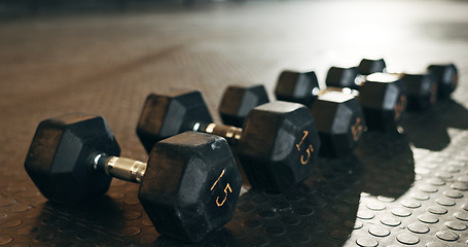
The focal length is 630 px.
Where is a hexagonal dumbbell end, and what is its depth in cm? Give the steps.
Position in the image: (190, 185)
Edges: (175, 237), (206, 134)
Apparent span = √((206 - 175)² + (237 - 134)²) = 108 px
Physical span ≈ 14.1 cm
Depth = focal length × physical span / apparent span = 630 × 14.1 / 108 = 82.2 cm
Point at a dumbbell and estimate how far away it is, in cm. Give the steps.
Position in the image: (165, 181)
Edges: (31, 148), (237, 196)
Apparent span = √((237 - 31)² + (196 - 148)²) = 212 px
Physical span ≈ 28.7 cm
Depth = focal length × physical span / apparent span = 630 × 28.7 / 212 = 85.3 cm
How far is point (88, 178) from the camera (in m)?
0.973
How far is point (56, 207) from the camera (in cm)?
97.9
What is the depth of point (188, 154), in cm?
81.5
